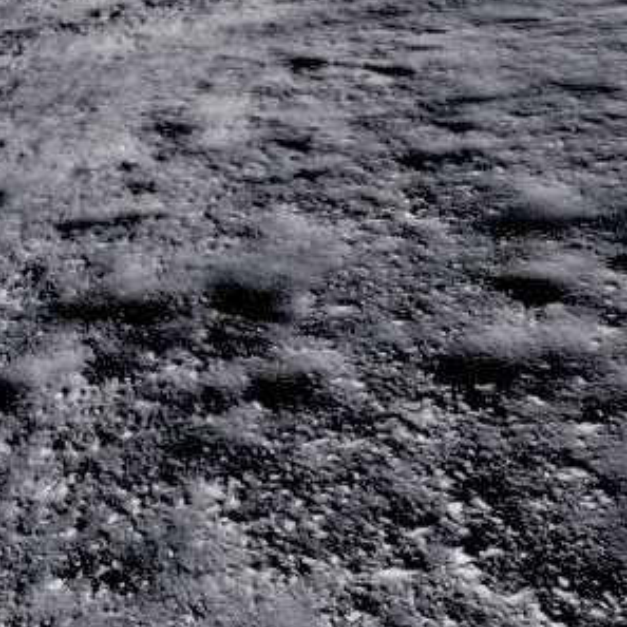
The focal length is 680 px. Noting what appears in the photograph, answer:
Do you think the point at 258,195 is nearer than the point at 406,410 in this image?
No

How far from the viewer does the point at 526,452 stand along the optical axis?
3517mm

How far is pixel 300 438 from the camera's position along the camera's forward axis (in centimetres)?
418

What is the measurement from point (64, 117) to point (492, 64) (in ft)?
25.0

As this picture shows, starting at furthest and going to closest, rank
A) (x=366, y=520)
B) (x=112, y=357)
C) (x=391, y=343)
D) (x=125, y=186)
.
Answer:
(x=125, y=186) → (x=112, y=357) → (x=391, y=343) → (x=366, y=520)

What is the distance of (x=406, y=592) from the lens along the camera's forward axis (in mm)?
3050

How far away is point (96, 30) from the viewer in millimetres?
19119

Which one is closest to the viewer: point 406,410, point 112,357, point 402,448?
point 402,448

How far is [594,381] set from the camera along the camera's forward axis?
3.83 m

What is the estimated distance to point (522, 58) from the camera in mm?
10175

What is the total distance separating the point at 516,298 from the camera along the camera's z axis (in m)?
4.83

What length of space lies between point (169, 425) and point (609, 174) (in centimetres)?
466

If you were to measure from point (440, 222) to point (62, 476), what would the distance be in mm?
3749

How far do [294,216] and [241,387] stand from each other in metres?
2.89

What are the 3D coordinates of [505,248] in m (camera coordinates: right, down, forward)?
(1.65, -0.56, 5.55)

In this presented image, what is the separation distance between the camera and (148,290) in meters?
6.62

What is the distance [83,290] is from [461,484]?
4.71 metres

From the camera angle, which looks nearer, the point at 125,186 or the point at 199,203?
the point at 199,203

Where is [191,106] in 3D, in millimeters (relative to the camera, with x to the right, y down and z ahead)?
(-1961, -3496, 11753)

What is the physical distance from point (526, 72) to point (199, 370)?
7.19 metres

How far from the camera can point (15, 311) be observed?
6.96 metres

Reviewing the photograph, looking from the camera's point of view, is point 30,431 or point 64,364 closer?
point 30,431

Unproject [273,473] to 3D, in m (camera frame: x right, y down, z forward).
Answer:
(-0.20, 0.91, 3.98)
